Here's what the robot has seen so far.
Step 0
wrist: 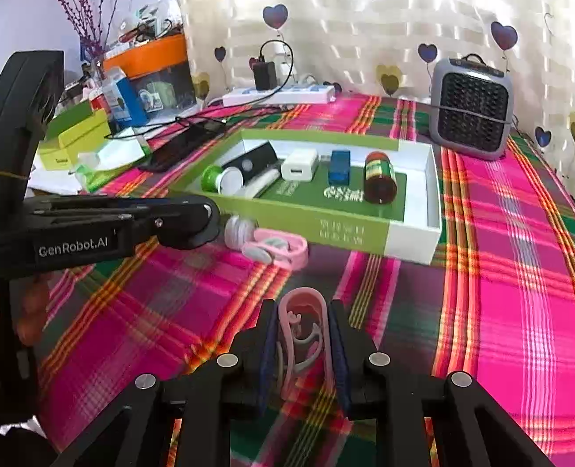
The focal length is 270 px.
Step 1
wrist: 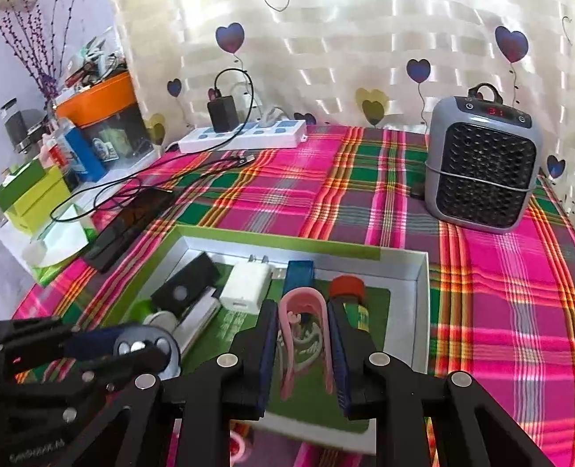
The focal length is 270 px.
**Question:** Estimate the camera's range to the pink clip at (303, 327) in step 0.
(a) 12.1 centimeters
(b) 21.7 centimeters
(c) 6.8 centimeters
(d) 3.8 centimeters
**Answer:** a

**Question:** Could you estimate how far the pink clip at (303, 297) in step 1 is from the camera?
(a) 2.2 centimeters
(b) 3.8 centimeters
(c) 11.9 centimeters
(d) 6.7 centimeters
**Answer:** c

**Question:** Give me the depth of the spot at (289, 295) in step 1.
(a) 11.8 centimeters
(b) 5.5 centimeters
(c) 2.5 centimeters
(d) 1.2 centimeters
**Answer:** a

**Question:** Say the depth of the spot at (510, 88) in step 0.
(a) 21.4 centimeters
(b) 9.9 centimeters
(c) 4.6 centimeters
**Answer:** a

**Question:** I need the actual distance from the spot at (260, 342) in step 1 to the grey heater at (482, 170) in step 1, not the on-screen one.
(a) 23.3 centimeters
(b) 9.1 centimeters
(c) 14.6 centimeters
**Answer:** a

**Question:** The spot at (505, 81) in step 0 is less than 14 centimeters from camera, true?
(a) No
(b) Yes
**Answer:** a

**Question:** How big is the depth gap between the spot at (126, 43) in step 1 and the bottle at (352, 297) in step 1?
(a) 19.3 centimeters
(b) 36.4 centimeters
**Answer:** a

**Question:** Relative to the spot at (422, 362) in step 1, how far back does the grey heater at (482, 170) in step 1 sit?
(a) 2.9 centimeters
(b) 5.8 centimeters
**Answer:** b

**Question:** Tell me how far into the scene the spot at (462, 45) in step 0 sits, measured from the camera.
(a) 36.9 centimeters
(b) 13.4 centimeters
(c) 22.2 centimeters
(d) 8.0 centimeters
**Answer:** a

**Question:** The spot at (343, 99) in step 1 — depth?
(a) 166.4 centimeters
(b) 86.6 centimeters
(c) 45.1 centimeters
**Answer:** c

